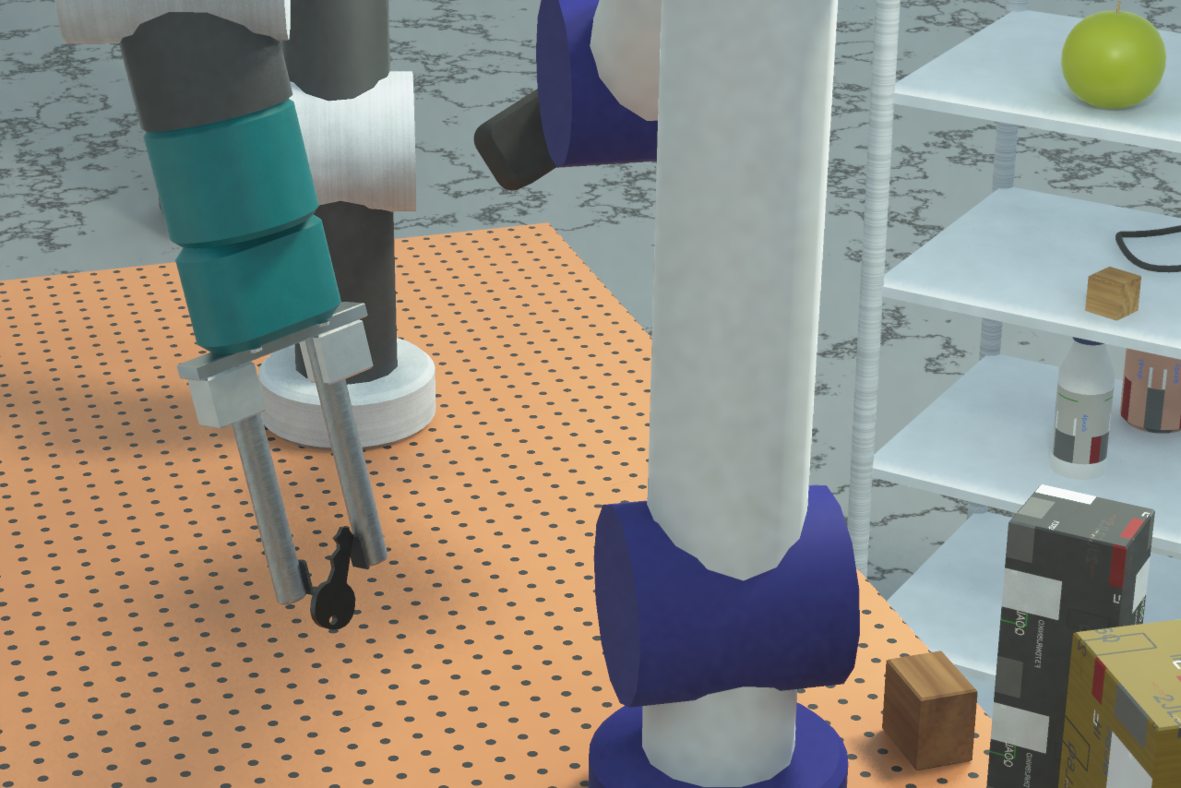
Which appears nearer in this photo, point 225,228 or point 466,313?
point 225,228

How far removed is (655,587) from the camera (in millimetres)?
1044

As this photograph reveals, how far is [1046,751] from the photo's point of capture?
101.0 centimetres

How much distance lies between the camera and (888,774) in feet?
3.833

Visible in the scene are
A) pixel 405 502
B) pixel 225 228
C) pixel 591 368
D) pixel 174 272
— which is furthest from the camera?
pixel 174 272

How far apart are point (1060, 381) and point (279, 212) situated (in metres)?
1.325

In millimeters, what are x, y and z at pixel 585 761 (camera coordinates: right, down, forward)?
(-2, 171, 1177)

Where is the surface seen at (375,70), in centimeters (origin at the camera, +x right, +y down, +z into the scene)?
(-12.2, -18.3, 143.1)

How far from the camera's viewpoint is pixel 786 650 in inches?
41.74

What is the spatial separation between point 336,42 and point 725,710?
515 mm

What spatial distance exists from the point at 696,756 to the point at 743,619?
7.6 cm

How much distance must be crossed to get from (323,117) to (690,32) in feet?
1.637

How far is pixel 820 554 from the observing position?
3.477 feet

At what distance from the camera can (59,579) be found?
1337 millimetres

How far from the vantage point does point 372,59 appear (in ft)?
4.682

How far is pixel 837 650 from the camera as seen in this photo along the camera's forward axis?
1.066m

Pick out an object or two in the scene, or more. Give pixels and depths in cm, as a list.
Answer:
- block (929, 710): 115.8 cm

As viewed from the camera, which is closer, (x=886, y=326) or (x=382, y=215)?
(x=382, y=215)
